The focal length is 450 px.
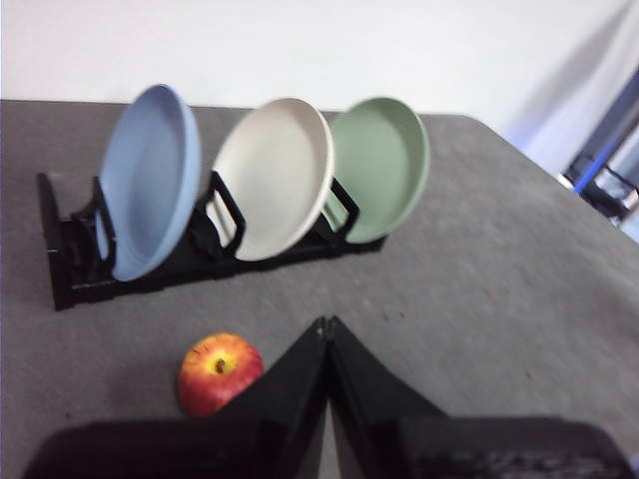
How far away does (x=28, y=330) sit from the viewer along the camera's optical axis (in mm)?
423

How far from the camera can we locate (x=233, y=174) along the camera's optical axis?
58.4 cm

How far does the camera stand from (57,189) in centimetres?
57.1

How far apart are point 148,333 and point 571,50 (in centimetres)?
129.2

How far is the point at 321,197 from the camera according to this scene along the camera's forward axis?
18.57 inches

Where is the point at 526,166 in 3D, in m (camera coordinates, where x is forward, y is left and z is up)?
(1.043, -0.457, 0.170)

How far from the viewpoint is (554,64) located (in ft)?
4.064

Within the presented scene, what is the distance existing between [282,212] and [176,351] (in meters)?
0.191

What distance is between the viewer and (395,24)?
0.910 meters

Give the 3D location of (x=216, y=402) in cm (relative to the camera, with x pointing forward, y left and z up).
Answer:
(36.3, 8.8, -13.0)

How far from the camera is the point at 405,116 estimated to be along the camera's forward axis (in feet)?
1.912

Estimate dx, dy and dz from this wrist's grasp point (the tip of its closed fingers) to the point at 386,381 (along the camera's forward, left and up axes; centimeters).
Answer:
(-3.2, -1.1, 0.1)

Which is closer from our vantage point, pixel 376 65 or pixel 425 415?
pixel 425 415

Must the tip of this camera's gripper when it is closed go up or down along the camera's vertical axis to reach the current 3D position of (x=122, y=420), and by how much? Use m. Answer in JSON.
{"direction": "down", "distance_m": 0.124}

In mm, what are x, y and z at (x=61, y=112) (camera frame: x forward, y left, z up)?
(696, 406, 196)

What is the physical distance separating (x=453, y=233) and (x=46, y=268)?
57.4cm

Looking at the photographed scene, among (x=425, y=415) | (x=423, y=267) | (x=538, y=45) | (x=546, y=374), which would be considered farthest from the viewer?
(x=538, y=45)

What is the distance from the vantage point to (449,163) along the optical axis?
0.947 metres

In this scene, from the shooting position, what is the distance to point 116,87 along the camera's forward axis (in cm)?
74.7

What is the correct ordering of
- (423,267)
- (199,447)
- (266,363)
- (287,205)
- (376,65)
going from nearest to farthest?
(199,447)
(266,363)
(287,205)
(423,267)
(376,65)

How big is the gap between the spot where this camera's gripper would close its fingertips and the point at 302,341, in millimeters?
14

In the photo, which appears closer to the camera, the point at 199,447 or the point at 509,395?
the point at 199,447

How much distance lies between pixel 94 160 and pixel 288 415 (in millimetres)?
651

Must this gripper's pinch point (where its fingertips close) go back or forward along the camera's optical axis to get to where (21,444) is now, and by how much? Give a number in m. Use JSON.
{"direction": "forward", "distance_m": 0.230}

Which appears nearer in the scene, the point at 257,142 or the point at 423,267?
the point at 257,142

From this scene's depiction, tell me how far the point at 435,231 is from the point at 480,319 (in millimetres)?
180

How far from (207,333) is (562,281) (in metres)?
0.564
